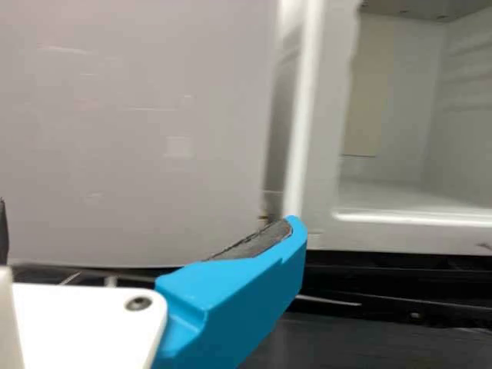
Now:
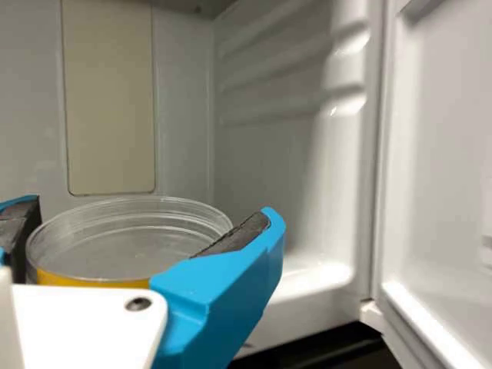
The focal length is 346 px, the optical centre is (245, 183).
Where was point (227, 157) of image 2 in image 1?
[444, 133]
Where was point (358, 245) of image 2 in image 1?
out of view
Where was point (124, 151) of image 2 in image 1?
[362, 123]
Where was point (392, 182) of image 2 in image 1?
out of view
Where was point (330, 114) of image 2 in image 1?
out of view
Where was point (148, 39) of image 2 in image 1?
[394, 40]
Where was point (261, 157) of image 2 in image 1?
[484, 135]
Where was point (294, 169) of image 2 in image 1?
out of view
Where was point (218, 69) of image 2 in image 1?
[446, 63]
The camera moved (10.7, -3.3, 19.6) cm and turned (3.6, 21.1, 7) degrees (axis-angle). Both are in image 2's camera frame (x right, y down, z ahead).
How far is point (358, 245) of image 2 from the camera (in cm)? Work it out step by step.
In image 1: out of view, so can't triangulate
Depth by eye ≈ 25.6 cm
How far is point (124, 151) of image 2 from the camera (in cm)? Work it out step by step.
In image 1: (362, 123)
Lens distortion: small
Corrected for the turn = (362, 123) rotated by (-3.6, -21.1, -7) degrees = (224, 142)
Shift in x = 224 − 124 = 100 px
Pixels from centre = 224 − 245 = -21 px
Depth = (focal length × move right − pixels from centre × move ahead) / shift = (346 × 10.7 − (-21) × 19.6) / 100 = (3702.2 − (-411.6)) / 100 = 4113.8 / 100 = 41.1 cm
